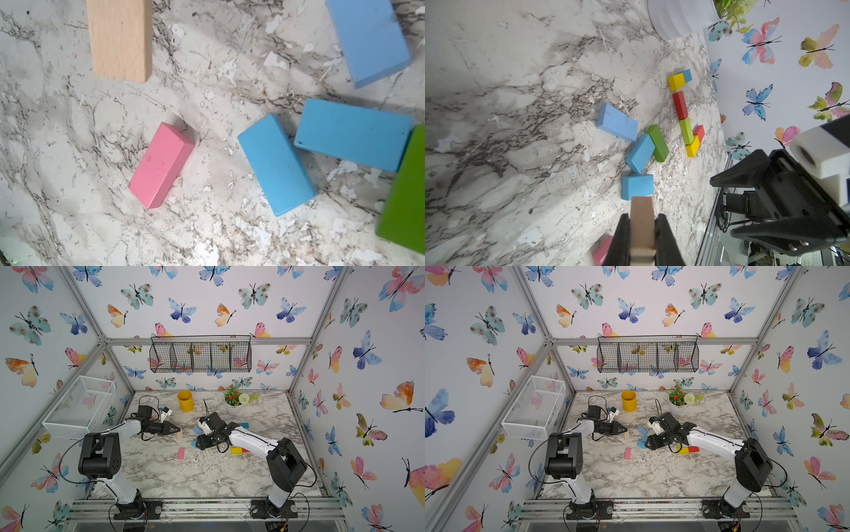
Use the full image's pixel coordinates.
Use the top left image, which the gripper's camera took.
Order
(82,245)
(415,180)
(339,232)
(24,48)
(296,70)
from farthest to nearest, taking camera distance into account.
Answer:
(24,48), (82,245), (296,70), (339,232), (415,180)

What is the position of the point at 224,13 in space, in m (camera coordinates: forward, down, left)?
(0.231, -0.083, -0.010)

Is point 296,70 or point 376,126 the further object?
point 296,70

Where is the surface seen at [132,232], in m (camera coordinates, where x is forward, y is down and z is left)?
(0.246, 0.084, 0.072)

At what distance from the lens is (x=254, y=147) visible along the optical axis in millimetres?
190

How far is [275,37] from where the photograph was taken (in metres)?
0.210

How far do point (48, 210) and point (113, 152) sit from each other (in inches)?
4.34

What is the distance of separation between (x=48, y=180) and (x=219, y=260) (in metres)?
0.216

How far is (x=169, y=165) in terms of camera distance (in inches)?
8.60

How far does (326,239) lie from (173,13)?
20.6 cm

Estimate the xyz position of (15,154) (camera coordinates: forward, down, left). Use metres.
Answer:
(0.341, 0.026, 0.236)

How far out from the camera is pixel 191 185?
0.224 meters

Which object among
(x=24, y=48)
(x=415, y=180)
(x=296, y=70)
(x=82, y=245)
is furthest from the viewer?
(x=24, y=48)

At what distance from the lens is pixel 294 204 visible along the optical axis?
0.172 metres

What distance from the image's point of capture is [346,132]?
0.542 feet

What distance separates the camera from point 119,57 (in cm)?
14.2

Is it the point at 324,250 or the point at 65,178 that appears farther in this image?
the point at 65,178

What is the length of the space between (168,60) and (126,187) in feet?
0.365

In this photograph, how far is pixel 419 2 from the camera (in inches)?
6.79

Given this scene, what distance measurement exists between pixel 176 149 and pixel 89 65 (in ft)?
0.474

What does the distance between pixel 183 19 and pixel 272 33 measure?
8.0 centimetres

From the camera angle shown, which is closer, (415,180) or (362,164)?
(415,180)

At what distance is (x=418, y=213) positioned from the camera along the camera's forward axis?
0.142 metres
